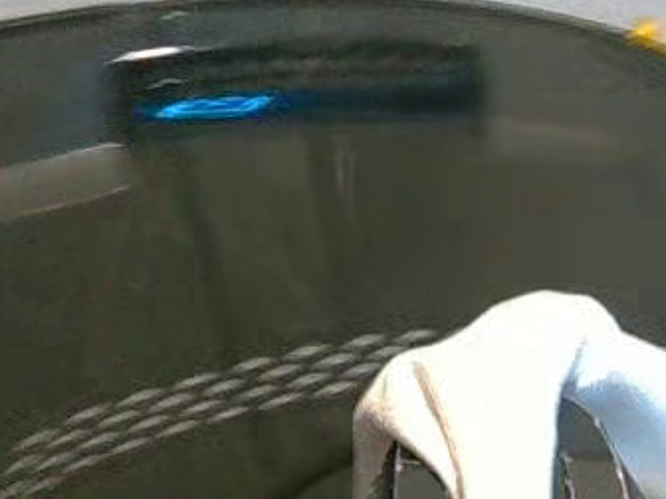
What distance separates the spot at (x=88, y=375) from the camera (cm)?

30.8 centimetres.

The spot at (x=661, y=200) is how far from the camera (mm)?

385 millimetres from the camera.

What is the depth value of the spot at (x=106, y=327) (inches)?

The depth is 12.1 inches.

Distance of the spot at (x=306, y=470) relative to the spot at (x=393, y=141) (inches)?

Looks like 5.6 inches.

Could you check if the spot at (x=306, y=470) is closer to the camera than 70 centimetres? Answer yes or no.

Yes

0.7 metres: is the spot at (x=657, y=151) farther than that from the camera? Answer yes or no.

No

